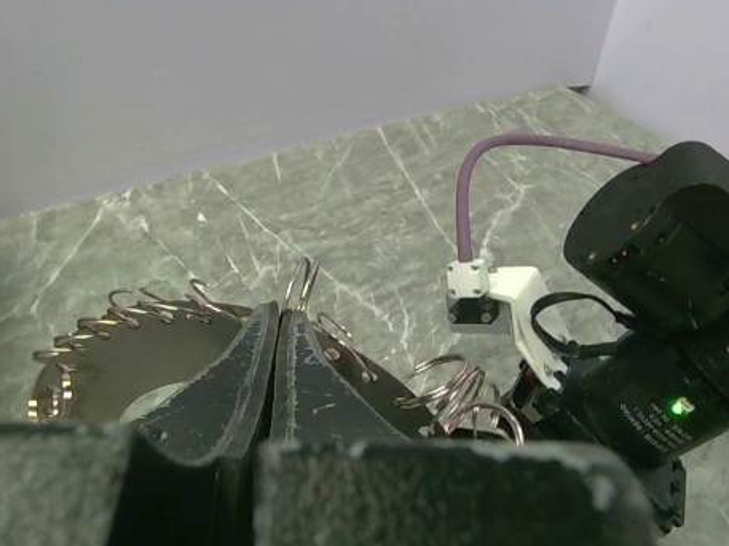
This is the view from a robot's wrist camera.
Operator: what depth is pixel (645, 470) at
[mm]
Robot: 320 mm.
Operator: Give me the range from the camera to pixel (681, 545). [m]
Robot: 0.422 m.
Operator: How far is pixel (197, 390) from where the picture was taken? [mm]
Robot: 92 mm.
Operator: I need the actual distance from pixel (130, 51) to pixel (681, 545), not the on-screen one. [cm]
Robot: 60.9 cm.
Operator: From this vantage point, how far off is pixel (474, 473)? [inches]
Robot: 1.3 in.
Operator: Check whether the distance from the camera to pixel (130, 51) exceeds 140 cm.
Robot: No.
